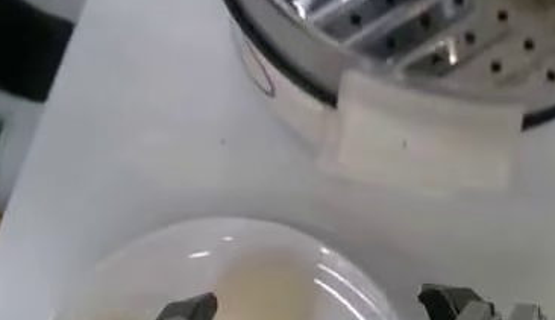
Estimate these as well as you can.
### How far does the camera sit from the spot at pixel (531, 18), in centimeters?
29.2

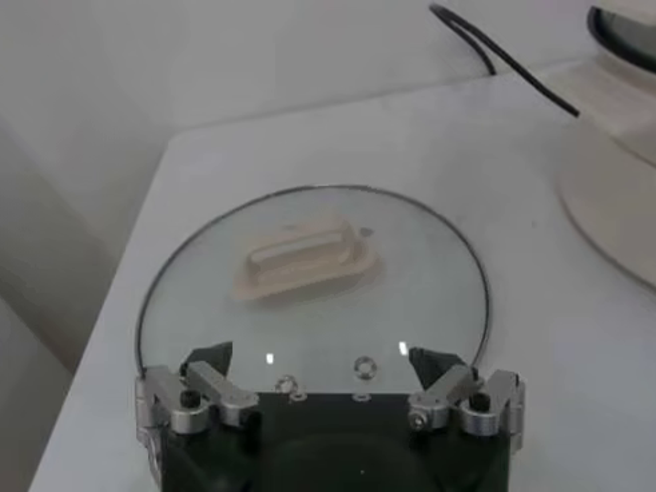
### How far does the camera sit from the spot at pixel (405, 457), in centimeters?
13.5

